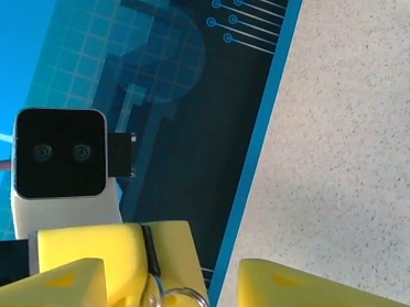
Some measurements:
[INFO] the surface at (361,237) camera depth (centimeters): 47.0
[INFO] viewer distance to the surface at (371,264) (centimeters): 44.5
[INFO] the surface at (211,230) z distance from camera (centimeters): 82.9
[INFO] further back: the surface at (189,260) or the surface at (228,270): surface at (228,270)
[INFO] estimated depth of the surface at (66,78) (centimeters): 73.1
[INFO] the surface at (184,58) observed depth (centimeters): 78.9
